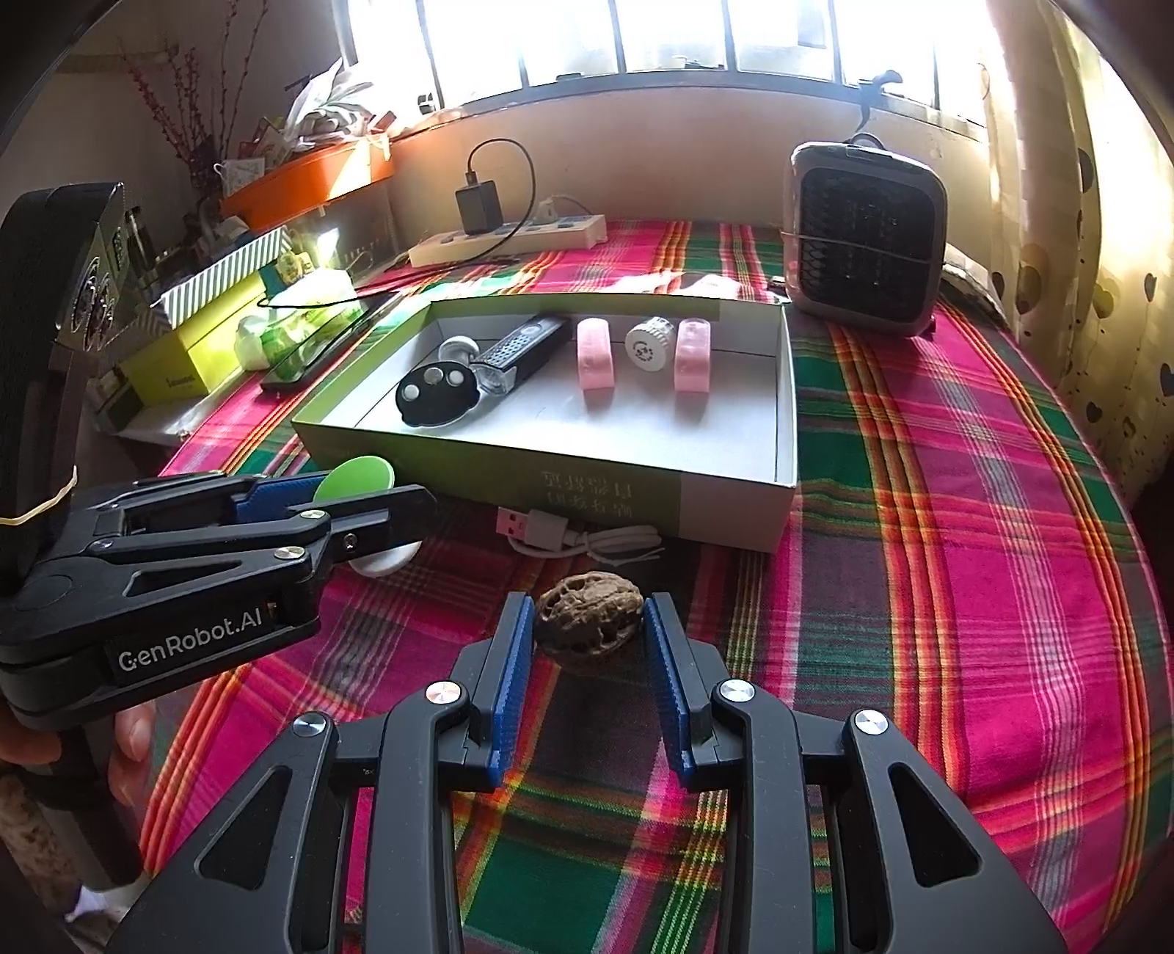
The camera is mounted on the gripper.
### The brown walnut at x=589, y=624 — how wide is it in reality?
3.1cm or so.

